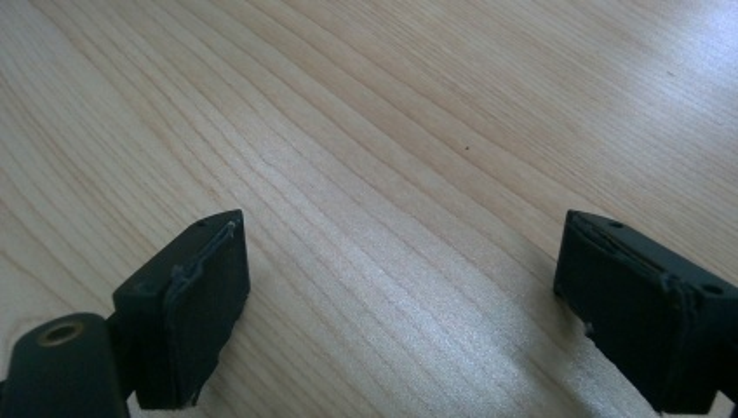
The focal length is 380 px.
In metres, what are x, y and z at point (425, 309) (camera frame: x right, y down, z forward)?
(0.015, 0.026, 0.099)

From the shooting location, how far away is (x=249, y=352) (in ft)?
0.31

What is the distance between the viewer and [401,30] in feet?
0.49

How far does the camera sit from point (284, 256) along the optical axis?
0.11 meters

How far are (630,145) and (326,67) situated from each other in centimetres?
10.9

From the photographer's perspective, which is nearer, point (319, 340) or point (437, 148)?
point (319, 340)

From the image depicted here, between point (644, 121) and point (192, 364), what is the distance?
0.495 ft

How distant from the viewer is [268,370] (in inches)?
3.64

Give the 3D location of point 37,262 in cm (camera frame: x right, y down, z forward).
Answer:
(-9.4, 1.5, 10.6)

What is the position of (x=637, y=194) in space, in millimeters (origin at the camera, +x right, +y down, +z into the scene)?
(82, -4, 115)

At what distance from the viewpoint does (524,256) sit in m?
0.11

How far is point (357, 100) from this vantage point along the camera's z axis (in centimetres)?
13.4

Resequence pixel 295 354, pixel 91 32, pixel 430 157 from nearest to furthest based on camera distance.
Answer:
1. pixel 295 354
2. pixel 430 157
3. pixel 91 32

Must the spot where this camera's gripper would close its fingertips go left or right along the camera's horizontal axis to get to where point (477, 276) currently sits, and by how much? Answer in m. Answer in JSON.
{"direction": "right", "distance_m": 0.021}

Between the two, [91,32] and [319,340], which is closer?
[319,340]

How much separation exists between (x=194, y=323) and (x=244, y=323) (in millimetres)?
36

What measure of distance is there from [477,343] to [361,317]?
30 millimetres

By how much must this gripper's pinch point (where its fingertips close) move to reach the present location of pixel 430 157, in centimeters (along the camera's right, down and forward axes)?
(1.1, -2.3, 0.9)

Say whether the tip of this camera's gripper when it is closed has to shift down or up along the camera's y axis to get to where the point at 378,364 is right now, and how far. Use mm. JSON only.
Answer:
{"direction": "down", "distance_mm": 32}

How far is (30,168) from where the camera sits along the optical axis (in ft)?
0.40

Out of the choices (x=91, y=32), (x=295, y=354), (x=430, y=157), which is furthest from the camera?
(x=91, y=32)

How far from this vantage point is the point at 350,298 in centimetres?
10.1

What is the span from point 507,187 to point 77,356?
0.355 ft

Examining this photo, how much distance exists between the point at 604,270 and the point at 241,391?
84mm

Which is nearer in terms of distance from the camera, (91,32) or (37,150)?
(37,150)

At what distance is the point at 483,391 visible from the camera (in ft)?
0.29

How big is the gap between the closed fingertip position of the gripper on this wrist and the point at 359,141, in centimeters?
3.3
